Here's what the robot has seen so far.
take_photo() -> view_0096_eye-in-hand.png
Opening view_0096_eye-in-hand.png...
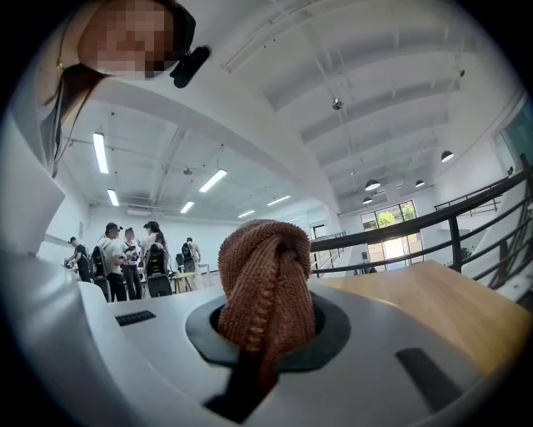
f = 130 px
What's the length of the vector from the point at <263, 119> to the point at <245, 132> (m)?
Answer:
0.82 m.
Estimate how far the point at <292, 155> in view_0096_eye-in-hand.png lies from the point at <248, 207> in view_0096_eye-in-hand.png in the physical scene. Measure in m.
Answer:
5.61 m.
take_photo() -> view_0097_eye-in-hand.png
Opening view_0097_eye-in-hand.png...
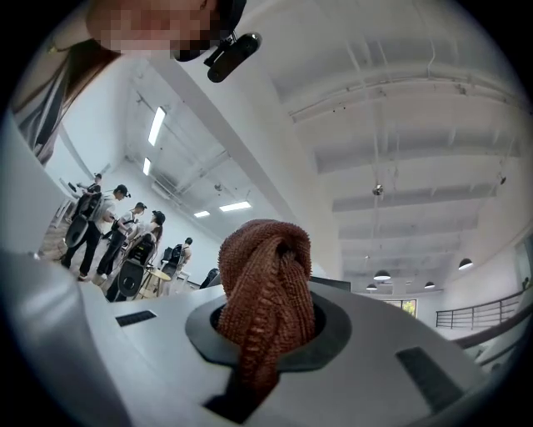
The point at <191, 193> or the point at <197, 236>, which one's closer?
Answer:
The point at <191, 193>.
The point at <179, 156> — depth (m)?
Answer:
3.52 m.
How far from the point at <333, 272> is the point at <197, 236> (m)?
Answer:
7.11 m.
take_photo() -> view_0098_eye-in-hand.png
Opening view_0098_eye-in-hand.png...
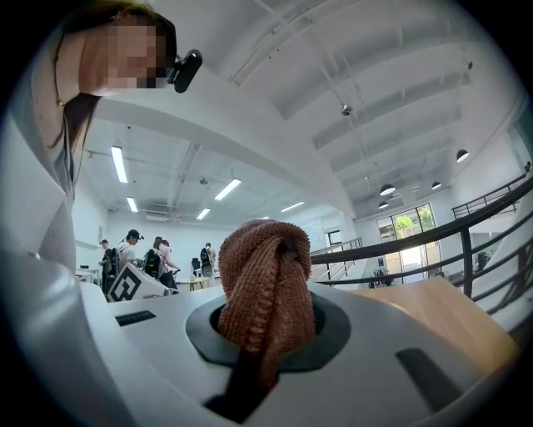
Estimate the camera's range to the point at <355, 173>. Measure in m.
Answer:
4.61 m.
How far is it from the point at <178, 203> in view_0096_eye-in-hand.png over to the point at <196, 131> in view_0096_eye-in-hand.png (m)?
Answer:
6.13 m.
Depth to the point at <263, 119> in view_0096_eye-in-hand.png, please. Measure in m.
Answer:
1.81 m.
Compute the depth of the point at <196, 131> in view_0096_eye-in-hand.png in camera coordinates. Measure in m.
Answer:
1.03 m.
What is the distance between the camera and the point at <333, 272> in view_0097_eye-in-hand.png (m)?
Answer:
4.47 m.
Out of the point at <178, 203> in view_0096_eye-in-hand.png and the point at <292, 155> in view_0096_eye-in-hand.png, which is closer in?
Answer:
The point at <292, 155> in view_0096_eye-in-hand.png.
